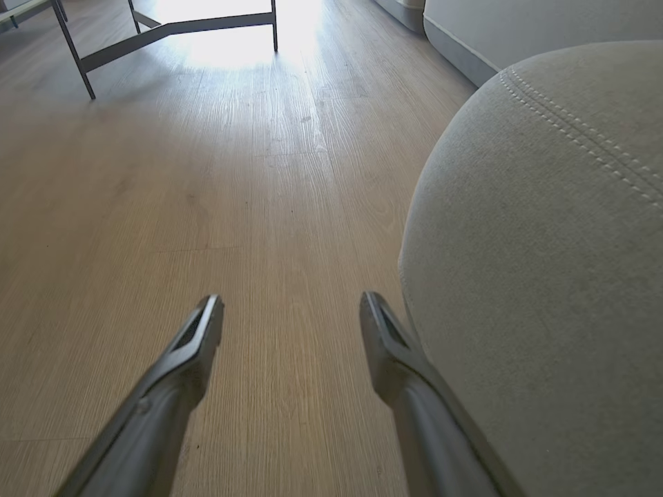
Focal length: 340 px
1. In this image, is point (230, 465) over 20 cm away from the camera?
Yes
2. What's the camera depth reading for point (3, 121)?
90 cm from the camera.
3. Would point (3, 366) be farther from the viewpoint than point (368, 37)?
No
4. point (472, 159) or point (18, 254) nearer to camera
Point (472, 159) is nearer.
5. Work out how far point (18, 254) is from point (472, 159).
73 cm or so.
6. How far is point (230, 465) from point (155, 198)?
Close to 52 cm.
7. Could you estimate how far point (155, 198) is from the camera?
The depth is 66 cm.
